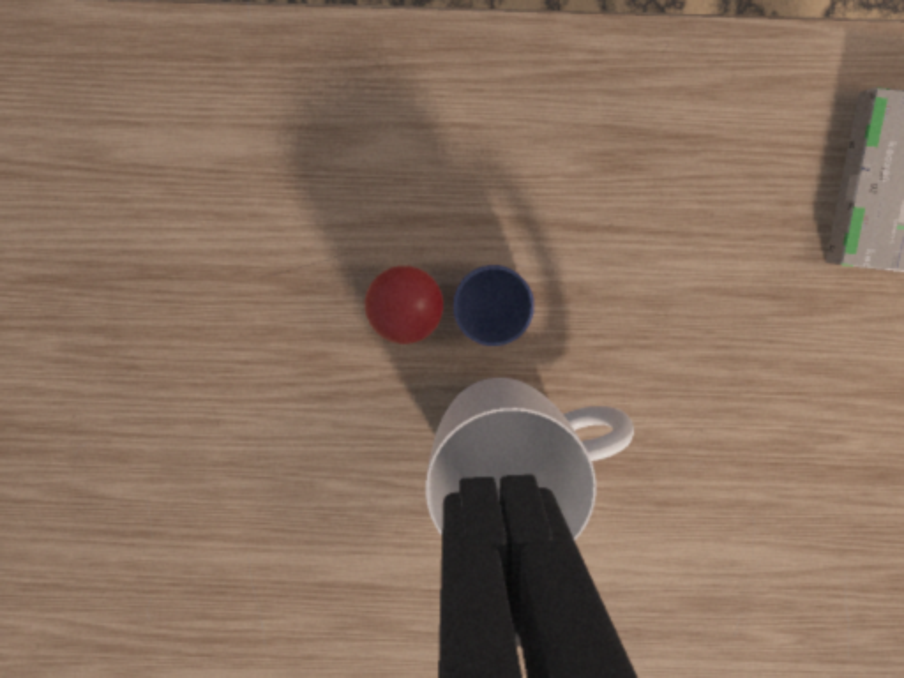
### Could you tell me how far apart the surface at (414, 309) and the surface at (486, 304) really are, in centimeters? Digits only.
5.3

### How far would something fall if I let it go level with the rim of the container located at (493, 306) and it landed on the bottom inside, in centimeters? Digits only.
2.4

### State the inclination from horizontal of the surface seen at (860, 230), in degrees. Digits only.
0

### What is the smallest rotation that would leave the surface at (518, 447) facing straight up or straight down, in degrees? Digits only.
0

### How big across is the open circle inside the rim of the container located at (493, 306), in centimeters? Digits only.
3.8

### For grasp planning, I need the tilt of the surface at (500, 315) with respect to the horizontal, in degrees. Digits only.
0

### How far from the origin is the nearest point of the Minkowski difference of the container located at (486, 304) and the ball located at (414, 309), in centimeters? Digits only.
0.5

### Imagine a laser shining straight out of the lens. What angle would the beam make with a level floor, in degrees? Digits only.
80

